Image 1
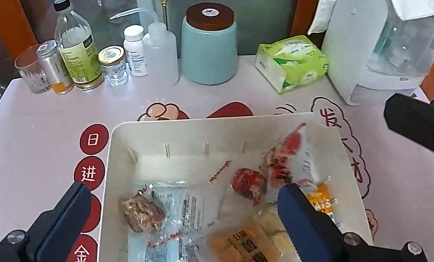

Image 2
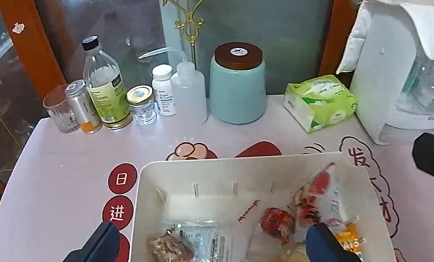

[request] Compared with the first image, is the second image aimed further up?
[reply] yes
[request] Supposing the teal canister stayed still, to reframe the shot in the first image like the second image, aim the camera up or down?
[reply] up
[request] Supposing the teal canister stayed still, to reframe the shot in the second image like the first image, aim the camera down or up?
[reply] down
